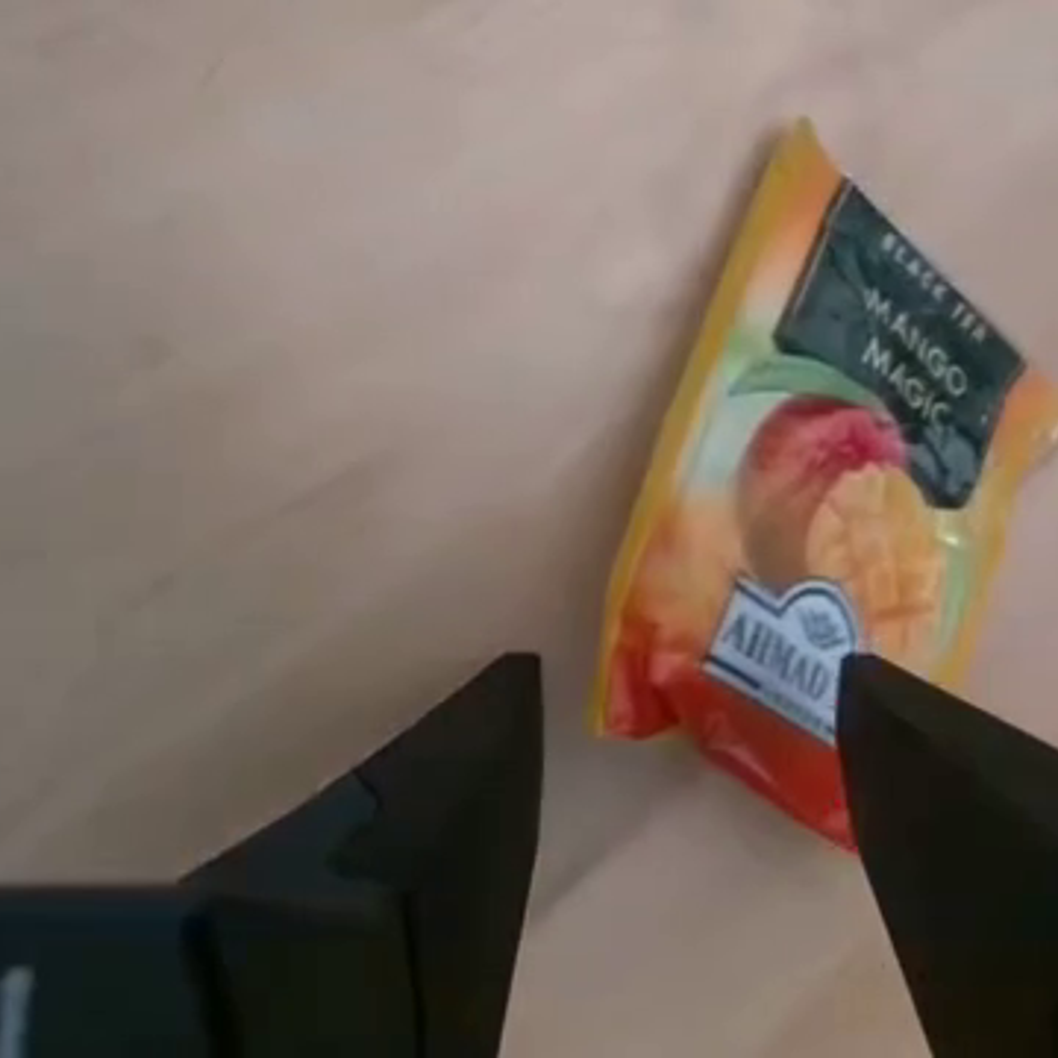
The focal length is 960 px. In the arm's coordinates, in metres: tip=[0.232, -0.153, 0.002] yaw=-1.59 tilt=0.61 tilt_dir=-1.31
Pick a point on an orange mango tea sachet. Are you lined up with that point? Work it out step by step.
Orange mango tea sachet: pixel (821, 530)
Going straight down, the gripper lands at: (695, 703)
Gap right in the image ≈ 0.020 m
Gap up in the image ≈ 0.018 m
Image right, in the arm's axes = (cos(yaw), sin(yaw)) = (cos(-1.59), sin(-1.59)) = (-0.019, -1.000)
Image up, in the arm's axes = (-sin(yaw), cos(yaw)) = (1.000, -0.019)
Move = gap right × image right + gap up × image up = 0.020 × (-0.019, -1.000) + 0.018 × (1.000, -0.019) = (0.018, -0.020) m
Target = tip + move = (0.232, -0.153) + (0.018, -0.020) = (0.250, -0.173) m
Length of the move = √(0.018² + (-0.020)²) = 0.027 m
Lined up (within 0.02 m)? 0.027 ≥ 0.02, so no
